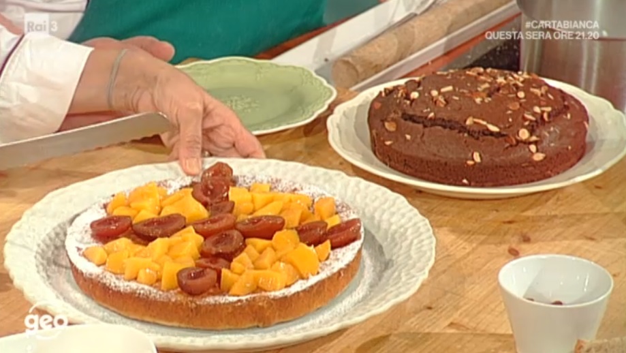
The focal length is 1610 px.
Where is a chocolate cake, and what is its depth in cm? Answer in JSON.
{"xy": [478, 129], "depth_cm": 163.4}
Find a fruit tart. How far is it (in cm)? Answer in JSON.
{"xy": [216, 250], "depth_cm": 140.9}
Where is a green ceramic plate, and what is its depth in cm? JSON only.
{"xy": [263, 91], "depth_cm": 193.8}
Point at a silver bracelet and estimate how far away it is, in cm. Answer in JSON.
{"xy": [113, 78], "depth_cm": 173.1}
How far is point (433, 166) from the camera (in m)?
1.63
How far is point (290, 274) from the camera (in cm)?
139.1
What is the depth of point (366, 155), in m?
1.70
